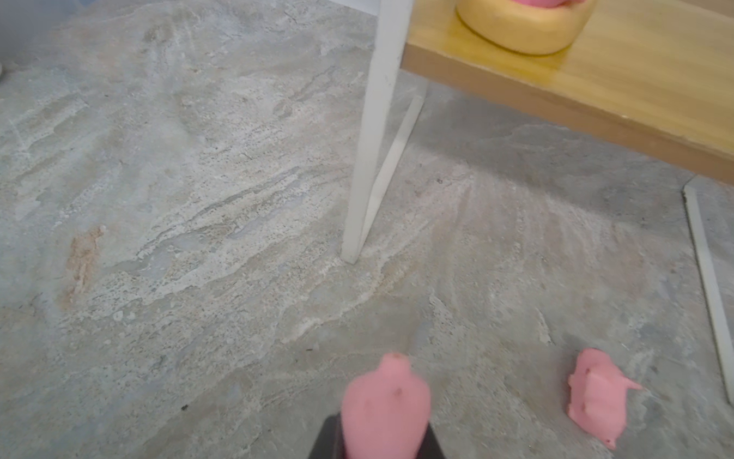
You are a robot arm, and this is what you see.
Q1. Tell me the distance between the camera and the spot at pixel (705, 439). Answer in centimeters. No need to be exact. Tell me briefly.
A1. That's 23 centimeters.

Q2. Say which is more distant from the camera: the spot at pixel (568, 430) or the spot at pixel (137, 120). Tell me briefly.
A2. My answer is the spot at pixel (137, 120).

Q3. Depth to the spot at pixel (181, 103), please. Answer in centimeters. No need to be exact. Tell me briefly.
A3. I'd say 33 centimeters.

